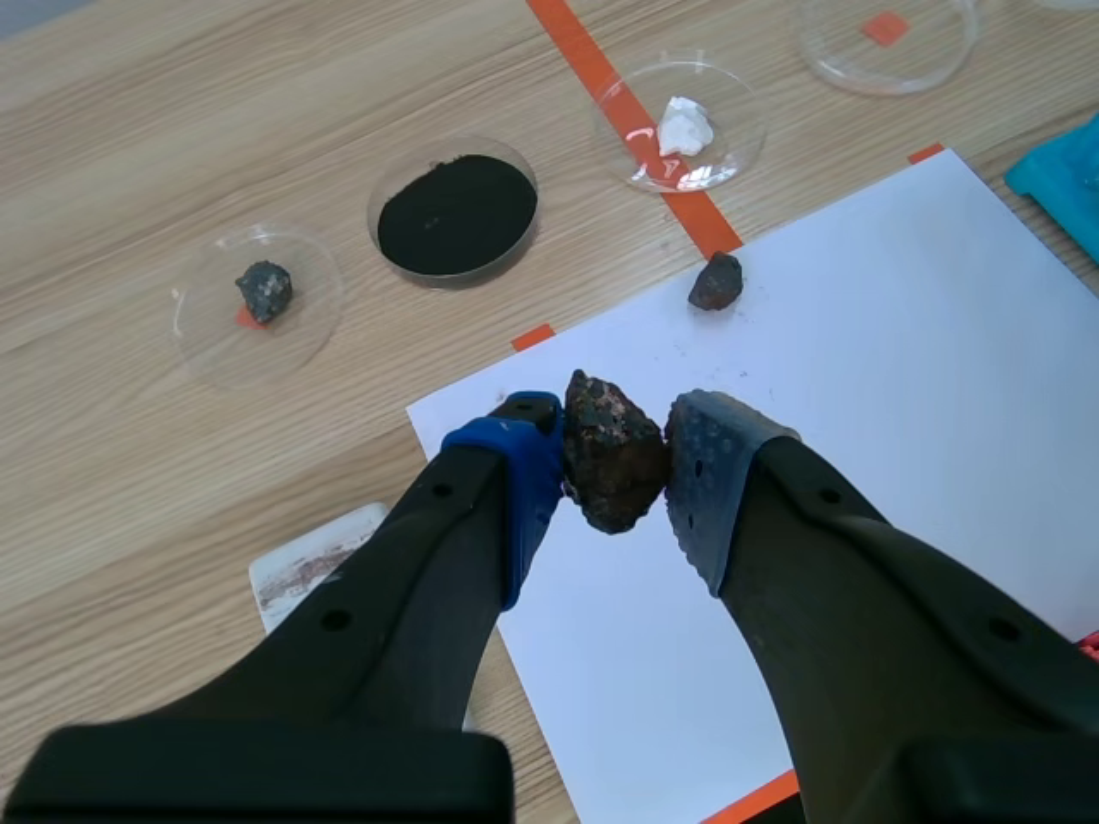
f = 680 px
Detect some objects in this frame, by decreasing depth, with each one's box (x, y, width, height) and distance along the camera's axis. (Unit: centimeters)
clear petri dish: [797, 0, 182, 94]; 36.2 cm
clear petri dish: [592, 50, 174, 142]; 35.6 cm
petri dish with black powder: [367, 136, 170, 152]; 35.0 cm
clear petri dish: [173, 223, 170, 165]; 34.2 cm
white chunk: [658, 96, 56, 60]; 33.9 cm
white paper sheet: [409, 153, 690, 671]; 29.8 cm

